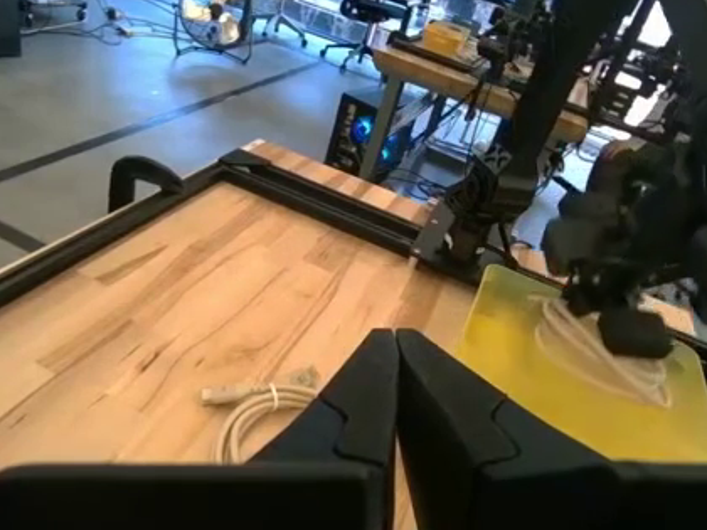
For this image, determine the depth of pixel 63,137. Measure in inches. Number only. 101.9
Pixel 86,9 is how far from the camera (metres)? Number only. 4.202
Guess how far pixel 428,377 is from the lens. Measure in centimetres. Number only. 8.3
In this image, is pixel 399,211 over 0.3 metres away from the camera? yes
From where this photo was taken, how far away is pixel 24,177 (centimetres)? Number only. 222.6
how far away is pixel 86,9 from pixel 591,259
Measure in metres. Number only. 4.803
